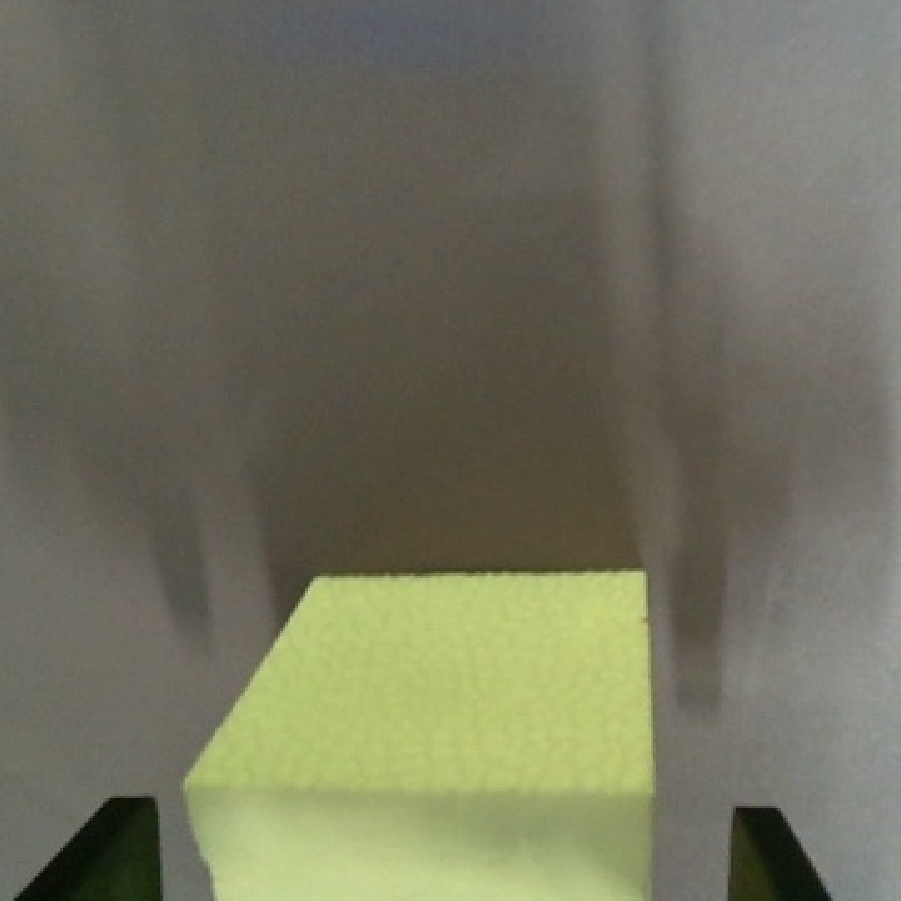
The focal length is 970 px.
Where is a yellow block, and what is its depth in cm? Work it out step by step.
Location: (419, 797)
Opposite edges: (193, 825), (649, 825)
Size in pixels = 649 - 193 = 456 px
True size ≈ 5.6 cm
Depth = focal length · true size / size in pixels = 970 · 5.6 / 456 = 11.9 cm
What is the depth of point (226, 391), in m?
0.174
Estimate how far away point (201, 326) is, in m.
0.171
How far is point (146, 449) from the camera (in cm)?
18.3
